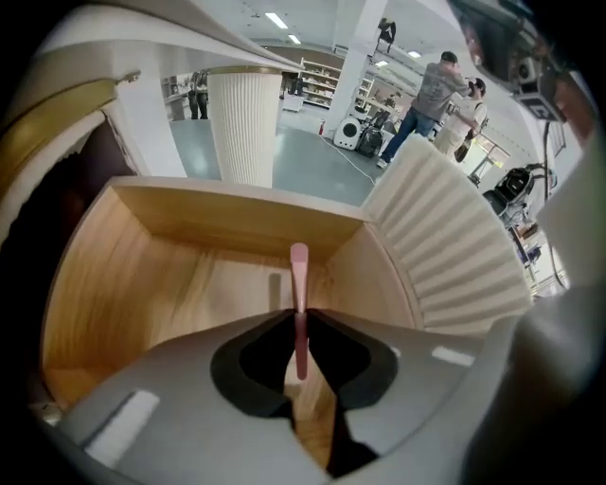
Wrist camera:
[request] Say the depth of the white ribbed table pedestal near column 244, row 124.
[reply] about 0.44 m
